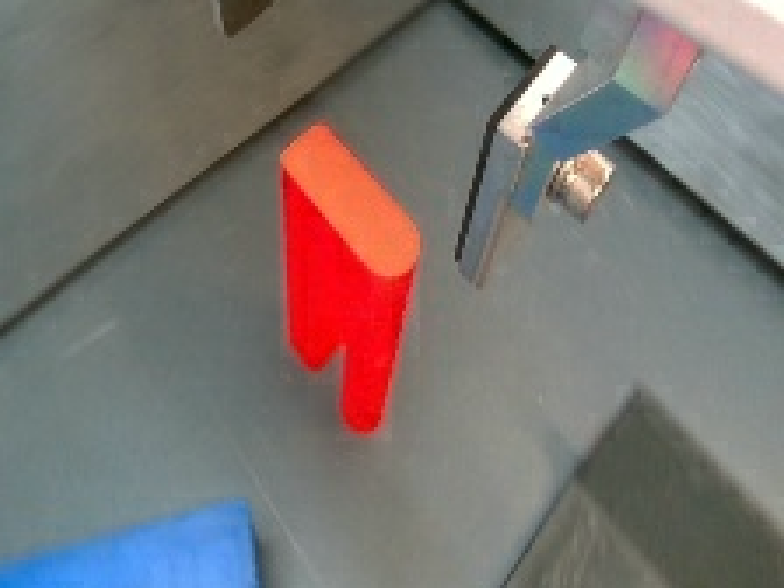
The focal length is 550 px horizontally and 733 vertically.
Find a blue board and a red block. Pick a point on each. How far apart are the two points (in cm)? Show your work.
Blue board: at (190, 582), depth ≈ 17.1 cm
Red block: at (351, 253), depth ≈ 17.0 cm
Gap in the image plane ≈ 9.3 cm
Depth gap = 17.1 - 17.0 = 0.1 cm
Distance = √(gap in the image plane² + depth gap²) = √(9.3² + 0.1²) = 9.3 cm
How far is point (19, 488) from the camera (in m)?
0.23
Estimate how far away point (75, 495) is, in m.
0.23
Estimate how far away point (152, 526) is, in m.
0.18
